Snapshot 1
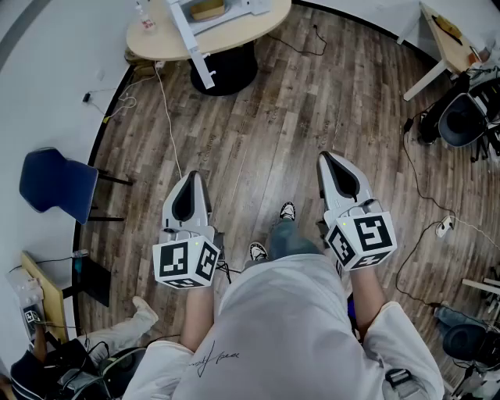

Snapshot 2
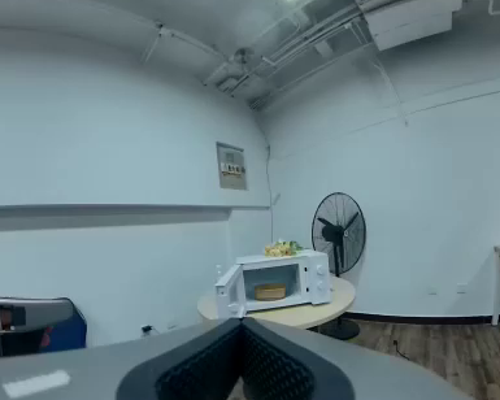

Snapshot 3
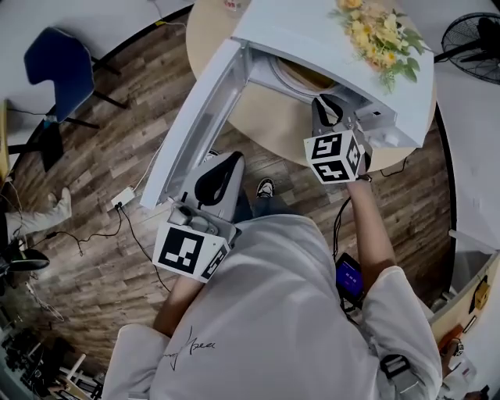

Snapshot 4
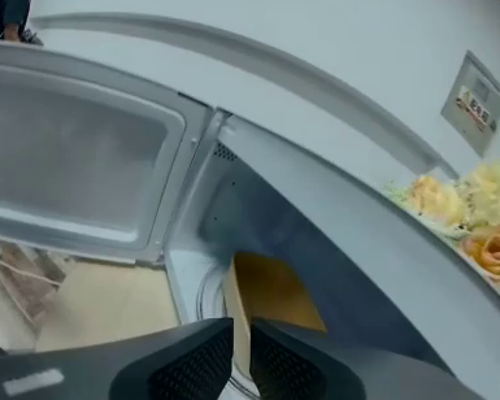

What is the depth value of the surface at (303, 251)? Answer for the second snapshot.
About 1.04 metres.
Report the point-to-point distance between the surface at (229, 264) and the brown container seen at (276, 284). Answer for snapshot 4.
About 0.08 metres.
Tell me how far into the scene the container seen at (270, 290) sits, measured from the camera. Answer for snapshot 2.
About 0.91 metres.
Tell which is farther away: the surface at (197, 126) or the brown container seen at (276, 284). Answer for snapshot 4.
The brown container seen at (276, 284).
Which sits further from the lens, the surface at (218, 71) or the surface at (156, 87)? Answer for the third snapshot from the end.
The surface at (218, 71).
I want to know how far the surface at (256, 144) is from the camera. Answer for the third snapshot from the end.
About 2.68 metres.
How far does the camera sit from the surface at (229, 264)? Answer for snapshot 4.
About 0.31 metres.
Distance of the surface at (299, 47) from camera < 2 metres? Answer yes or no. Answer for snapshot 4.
Yes.
